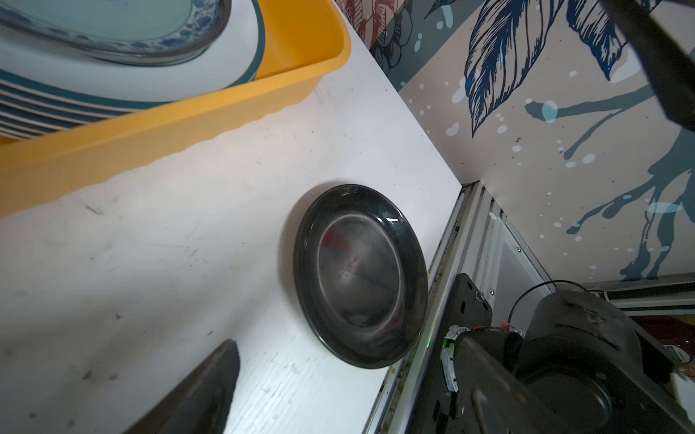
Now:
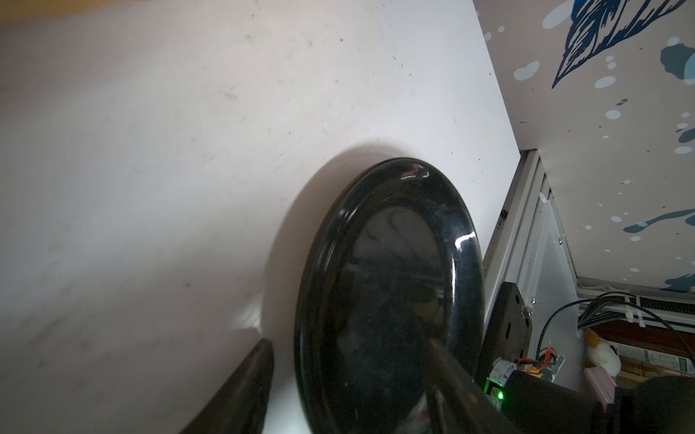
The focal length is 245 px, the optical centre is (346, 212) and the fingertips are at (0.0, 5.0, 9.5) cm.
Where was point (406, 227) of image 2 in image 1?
[353, 222]
